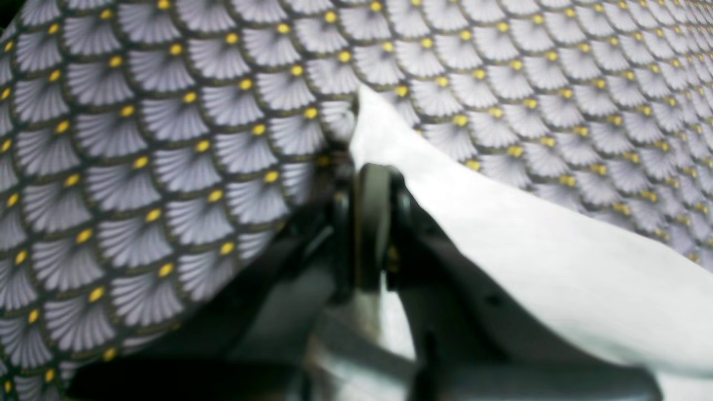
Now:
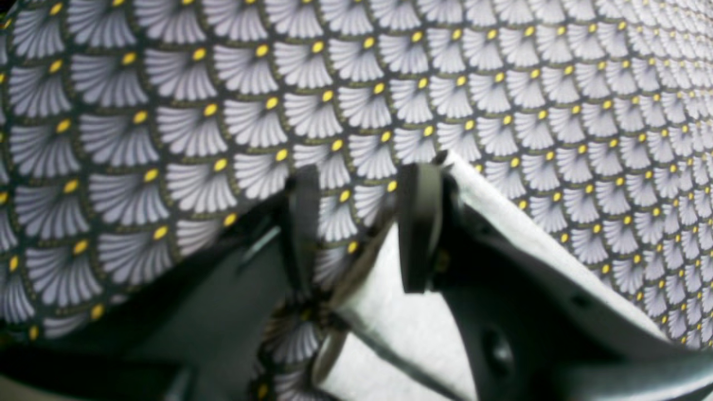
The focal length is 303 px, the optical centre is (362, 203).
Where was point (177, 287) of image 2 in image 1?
on the gripper
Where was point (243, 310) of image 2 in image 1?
on the gripper
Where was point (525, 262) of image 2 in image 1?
on the gripper
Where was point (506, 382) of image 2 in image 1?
on the gripper
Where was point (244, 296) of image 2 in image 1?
on the gripper
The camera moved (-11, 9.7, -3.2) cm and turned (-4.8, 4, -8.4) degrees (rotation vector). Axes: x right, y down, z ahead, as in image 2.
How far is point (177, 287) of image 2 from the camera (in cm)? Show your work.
In image 1: it moves with the camera, so can't triangulate
Depth by eye ≈ 6.0 cm
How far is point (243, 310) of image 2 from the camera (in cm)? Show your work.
In image 1: it moves with the camera, so can't triangulate
Depth by eye ≈ 7.2 cm
